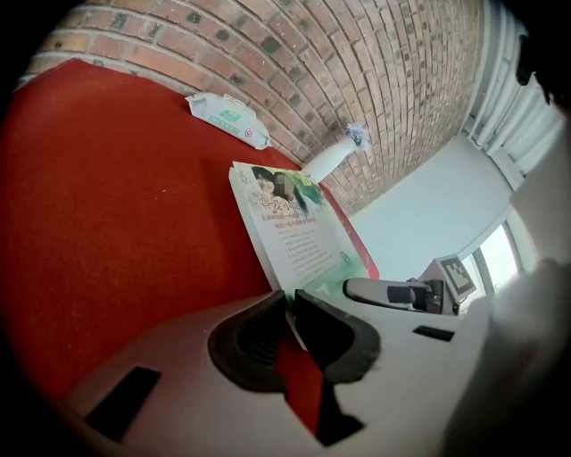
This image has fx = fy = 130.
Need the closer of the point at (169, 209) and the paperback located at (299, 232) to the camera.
The point at (169, 209).
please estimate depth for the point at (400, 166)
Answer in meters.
0.951 meters.
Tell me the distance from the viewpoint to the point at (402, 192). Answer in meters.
1.256 meters.
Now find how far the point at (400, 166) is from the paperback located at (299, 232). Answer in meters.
1.398 meters.
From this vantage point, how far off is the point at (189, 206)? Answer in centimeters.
10.6 centimeters.
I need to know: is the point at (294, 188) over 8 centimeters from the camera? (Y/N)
Y.
